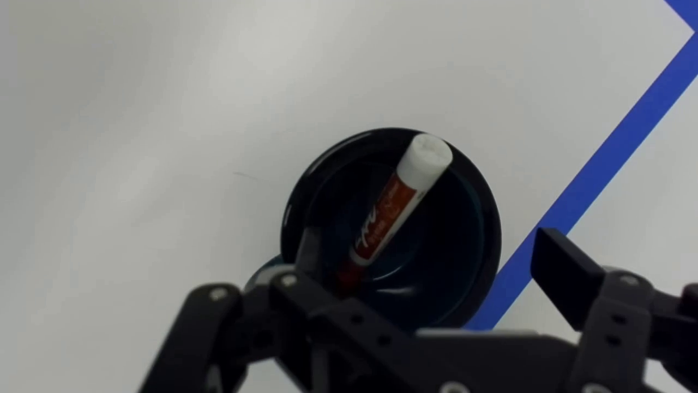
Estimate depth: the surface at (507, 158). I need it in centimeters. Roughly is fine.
The surface at (507, 158) sits about 28 centimeters away.
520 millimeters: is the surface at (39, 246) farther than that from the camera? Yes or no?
no
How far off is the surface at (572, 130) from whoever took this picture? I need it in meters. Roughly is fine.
I'd estimate 0.29 meters.
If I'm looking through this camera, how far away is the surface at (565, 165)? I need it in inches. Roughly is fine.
Around 11 inches.
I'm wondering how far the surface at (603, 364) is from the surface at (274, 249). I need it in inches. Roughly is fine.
My estimate is 8 inches.
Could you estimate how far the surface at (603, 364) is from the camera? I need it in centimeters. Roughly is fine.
The surface at (603, 364) sits about 8 centimeters away.
